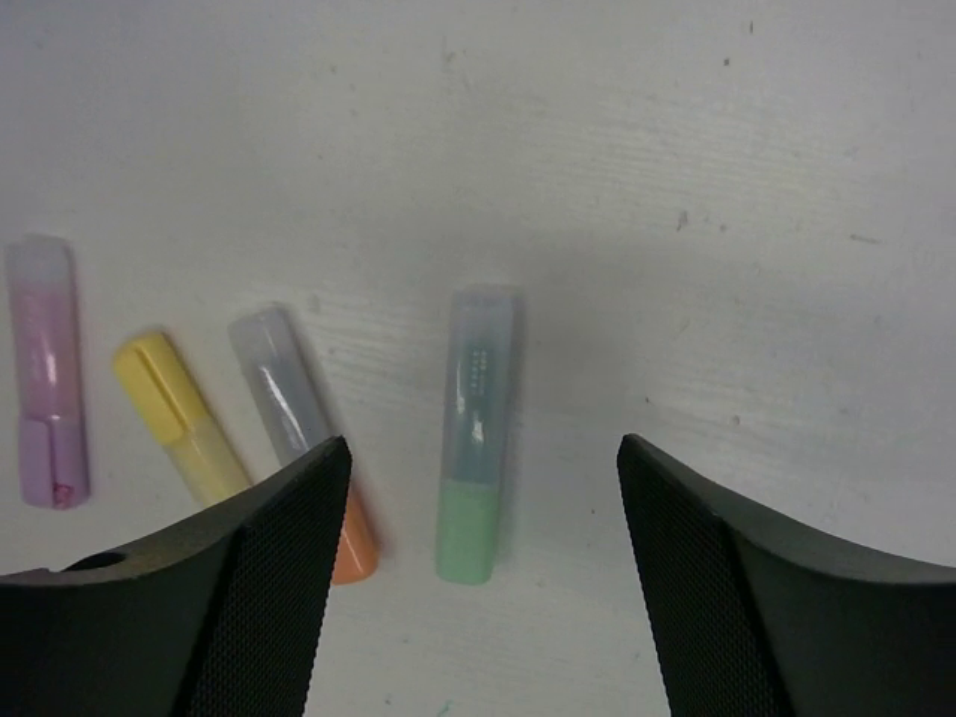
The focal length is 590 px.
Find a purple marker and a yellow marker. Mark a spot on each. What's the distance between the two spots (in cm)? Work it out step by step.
Purple marker: at (47, 374), depth ≈ 24.8 cm
Yellow marker: at (179, 417), depth ≈ 24.0 cm
Offset in the image plane ≈ 6.4 cm
Depth offset = 24.8 - 24.0 = 0.8 cm
Straight-line distance = √(offset in the image plane² + depth offset²) = √(6.4² + 0.8²) = 6.4 cm
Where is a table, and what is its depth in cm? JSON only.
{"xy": [719, 135], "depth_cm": 20.3}
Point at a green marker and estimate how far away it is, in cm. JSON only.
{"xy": [478, 433], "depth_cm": 22.5}
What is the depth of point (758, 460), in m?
0.227
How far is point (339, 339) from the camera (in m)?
0.238
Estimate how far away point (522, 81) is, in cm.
20.7
